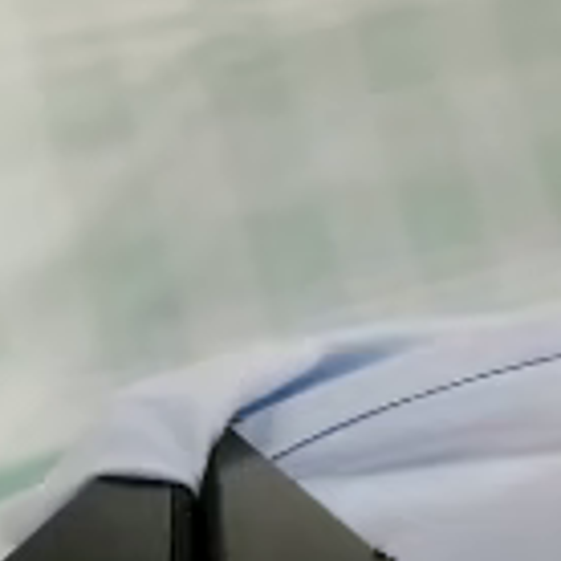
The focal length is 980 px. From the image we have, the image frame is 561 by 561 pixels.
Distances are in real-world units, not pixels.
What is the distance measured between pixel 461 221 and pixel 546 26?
0.118 meters

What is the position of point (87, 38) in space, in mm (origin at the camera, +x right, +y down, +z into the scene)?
(-88, -110, 442)

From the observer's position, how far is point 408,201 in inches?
18.87

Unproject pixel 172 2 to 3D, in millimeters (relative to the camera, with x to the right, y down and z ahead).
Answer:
(-50, -131, 458)

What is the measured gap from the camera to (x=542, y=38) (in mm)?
517

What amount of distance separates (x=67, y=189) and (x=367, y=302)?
149mm

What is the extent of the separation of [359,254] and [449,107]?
9.1 cm

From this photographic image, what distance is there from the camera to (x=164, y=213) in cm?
44.1

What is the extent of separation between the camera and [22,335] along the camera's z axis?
1.352ft

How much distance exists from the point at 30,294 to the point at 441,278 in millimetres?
195

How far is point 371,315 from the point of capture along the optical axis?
46.4 centimetres

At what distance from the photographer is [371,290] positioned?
46.6 centimetres

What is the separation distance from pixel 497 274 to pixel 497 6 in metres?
0.139

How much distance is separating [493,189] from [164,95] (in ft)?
0.557

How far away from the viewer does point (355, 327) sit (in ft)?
1.510

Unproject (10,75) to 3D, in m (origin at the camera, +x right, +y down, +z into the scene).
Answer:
(-0.120, -0.091, 0.429)

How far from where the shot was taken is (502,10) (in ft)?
1.680

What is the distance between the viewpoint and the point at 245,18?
0.468 meters
